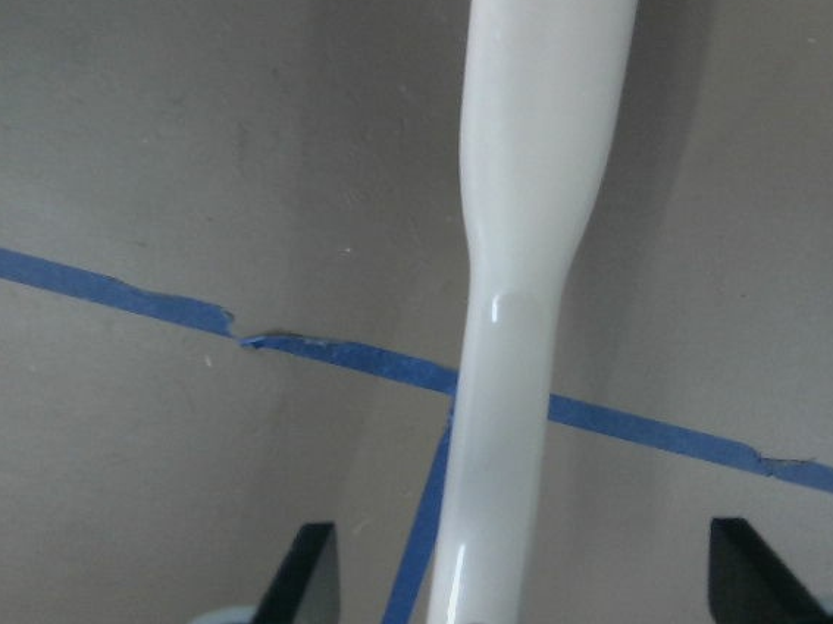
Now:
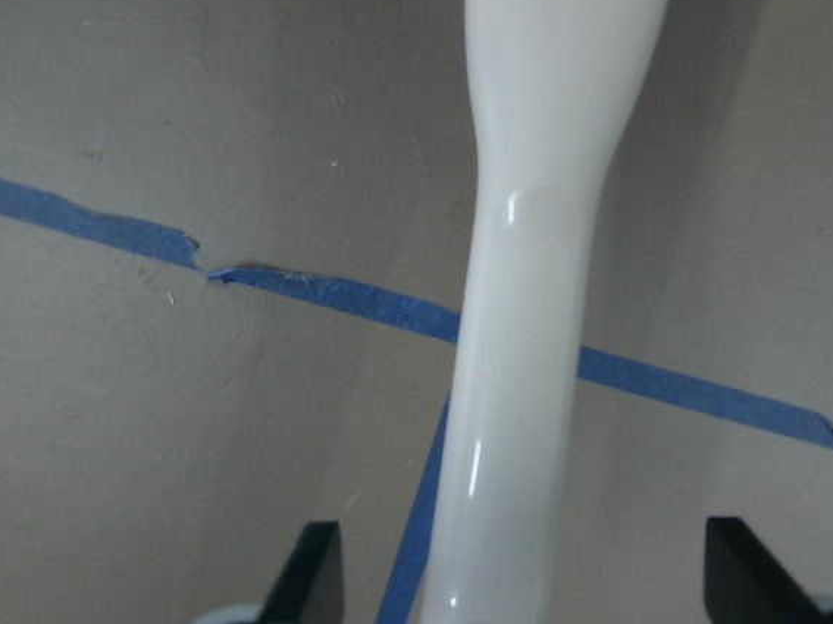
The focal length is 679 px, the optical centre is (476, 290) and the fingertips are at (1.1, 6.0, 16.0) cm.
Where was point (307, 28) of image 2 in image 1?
[327, 144]
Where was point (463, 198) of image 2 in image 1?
[455, 278]
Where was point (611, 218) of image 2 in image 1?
[574, 289]
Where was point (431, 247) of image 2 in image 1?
[427, 316]
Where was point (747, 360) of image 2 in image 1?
[687, 403]
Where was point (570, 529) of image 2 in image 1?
[545, 548]
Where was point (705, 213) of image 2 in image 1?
[650, 284]
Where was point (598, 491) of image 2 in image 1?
[568, 515]
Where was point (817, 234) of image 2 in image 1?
[741, 299]
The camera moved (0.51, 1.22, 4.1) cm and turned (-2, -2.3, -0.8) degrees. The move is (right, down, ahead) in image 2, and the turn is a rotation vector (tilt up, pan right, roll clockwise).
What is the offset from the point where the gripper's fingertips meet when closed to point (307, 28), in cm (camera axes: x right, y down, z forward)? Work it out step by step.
Same point in image 1: (327, 144)
Lens distortion: small
Corrected for the turn = (327, 144) rotated by (2, 2.3, 0.8) degrees = (356, 118)
Parallax in y = 118 - 28 = 90 px
Pixels from centre = 118 - 290 = -172 px
Depth = (focal length * move down - pixels from centre * move ahead) / parallax = (679 * 1.22 - (-172) * 4.1) / 90 = (828.38 - (-705.2)) / 90 = 1533.58 / 90 = 17.0 cm
Right of the camera = (x - centre x) * depth / focal length = (307 - 476) * 17.0 / 679 = -4.2 cm
Down from the camera = (y - centre y) * depth / focal length = (28 - 290) * 17.0 / 679 = -6.6 cm
From the fingertips = (right, down, depth) - fingertips = (-4.2, -6.6, 17.0) - (1.1, 6.0, 16.0) = (-5.3, -12.6, 1.0) cm
Would the fingertips close on that exact spot? no
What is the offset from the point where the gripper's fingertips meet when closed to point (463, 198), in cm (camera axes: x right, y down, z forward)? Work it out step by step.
Same point in image 1: (455, 278)
Lens distortion: small
Corrected for the turn = (455, 278) rotated by (2, 2.3, 0.8) degrees = (483, 254)
Parallax in y = 254 - 198 = 56 px
Pixels from centre = 254 - 290 = -36 px
Depth = (focal length * move down - pixels from centre * move ahead) / parallax = (679 * 1.22 - (-36) * 4.1) / 56 = (828.38 - (-147.6)) / 56 = 975.98 / 56 = 17.4 cm
Right of the camera = (x - centre x) * depth / focal length = (463 - 476) * 17.4 / 679 = -0.3 cm
Down from the camera = (y - centre y) * depth / focal length = (198 - 290) * 17.4 / 679 = -2.4 cm
From the fingertips = (right, down, depth) - fingertips = (-0.3, -2.4, 17.4) - (1.1, 6.0, 16.0) = (-1.4, -8.4, 1.4) cm
Would the fingertips close on that exact spot? no
